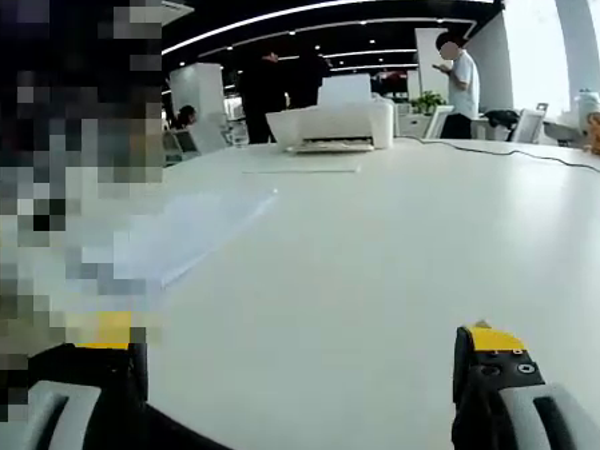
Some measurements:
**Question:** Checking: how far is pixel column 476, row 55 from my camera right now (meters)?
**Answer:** 4.15 metres

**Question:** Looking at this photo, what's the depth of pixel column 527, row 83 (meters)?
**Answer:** 2.50 metres

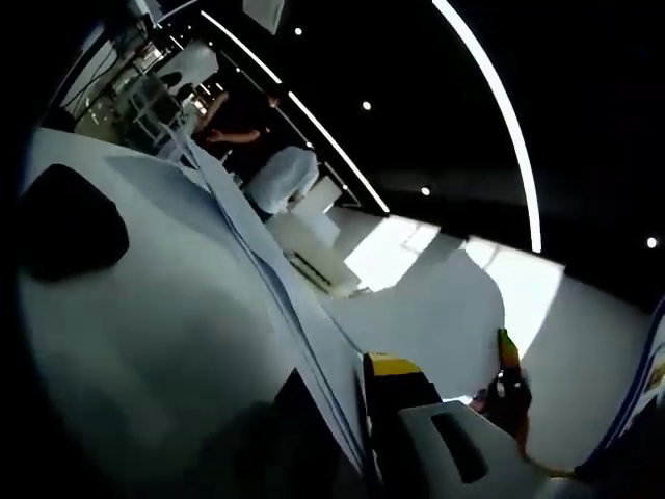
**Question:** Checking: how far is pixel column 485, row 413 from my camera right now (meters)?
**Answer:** 0.17 metres

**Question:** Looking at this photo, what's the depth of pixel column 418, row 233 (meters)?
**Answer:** 4.07 metres

